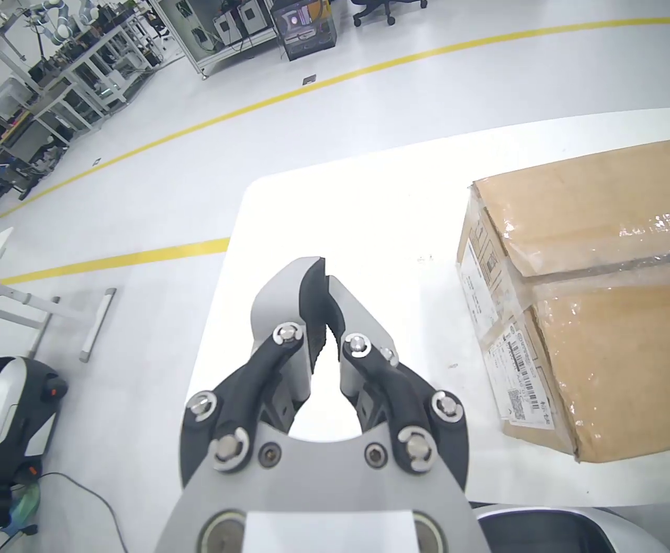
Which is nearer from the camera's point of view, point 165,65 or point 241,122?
point 241,122

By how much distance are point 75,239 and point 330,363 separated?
113.27 inches

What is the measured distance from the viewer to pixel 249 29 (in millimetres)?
2427

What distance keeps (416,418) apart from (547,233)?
0.224 meters

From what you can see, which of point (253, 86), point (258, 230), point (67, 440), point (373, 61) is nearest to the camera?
point (258, 230)

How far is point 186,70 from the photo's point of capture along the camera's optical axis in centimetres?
323.4

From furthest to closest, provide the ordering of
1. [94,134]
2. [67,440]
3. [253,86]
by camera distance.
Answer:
1. [94,134]
2. [253,86]
3. [67,440]

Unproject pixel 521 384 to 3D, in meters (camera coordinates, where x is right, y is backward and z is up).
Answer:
(0.171, -0.212, -0.092)

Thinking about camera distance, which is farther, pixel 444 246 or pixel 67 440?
pixel 67 440

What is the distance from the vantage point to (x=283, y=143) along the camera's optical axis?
68.10 inches

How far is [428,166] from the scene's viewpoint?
482 mm

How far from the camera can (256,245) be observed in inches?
21.04

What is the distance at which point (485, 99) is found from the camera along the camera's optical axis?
52.76 inches

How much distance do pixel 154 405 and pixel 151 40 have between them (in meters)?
5.881

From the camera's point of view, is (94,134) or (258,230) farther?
(94,134)

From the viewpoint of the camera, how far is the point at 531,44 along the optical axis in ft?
4.712

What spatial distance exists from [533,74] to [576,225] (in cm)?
188.7

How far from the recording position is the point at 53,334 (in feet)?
5.264

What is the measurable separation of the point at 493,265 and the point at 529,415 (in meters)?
0.135

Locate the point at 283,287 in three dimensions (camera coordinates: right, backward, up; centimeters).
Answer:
(-1.9, -10.8, -0.3)

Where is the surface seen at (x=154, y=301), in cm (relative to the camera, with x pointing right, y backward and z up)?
(-101.1, -143.5, -13.0)

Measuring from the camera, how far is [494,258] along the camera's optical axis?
227 mm

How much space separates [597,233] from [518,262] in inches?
2.77
